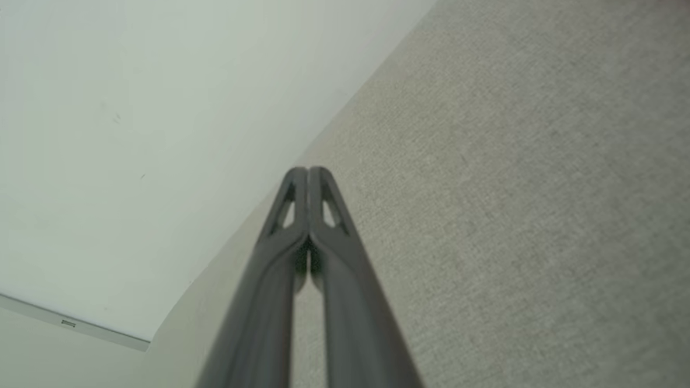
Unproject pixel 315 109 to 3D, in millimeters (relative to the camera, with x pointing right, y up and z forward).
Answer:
(-53, 154, 668)

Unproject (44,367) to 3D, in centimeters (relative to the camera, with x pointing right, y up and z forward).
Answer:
(-79.5, -46.6, 95.1)

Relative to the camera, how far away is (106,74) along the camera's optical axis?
1.942 feet

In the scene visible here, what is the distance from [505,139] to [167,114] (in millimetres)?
605

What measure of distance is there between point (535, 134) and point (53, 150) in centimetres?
81.9

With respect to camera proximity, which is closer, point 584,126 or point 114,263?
point 584,126

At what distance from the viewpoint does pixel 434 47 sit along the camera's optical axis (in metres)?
0.327

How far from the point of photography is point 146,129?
664 millimetres

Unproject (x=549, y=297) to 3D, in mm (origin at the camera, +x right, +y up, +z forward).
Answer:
(85, -43, 171)

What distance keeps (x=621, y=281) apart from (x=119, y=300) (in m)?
1.122

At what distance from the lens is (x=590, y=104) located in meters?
0.190

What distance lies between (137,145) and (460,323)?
0.683 m

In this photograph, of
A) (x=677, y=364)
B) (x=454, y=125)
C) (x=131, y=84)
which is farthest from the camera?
(x=131, y=84)

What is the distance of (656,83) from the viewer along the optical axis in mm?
169

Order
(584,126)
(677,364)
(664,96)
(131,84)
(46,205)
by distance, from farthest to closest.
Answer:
1. (46,205)
2. (131,84)
3. (584,126)
4. (664,96)
5. (677,364)

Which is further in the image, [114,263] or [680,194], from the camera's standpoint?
[114,263]

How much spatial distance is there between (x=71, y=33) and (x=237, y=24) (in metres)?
0.276

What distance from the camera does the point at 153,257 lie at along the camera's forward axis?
2.900ft

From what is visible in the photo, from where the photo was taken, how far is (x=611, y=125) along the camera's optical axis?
0.178 m

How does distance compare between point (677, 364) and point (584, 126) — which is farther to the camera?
point (584, 126)

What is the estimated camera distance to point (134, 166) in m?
0.715

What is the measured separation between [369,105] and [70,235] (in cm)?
81.2

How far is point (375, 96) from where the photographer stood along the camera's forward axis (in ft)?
1.245
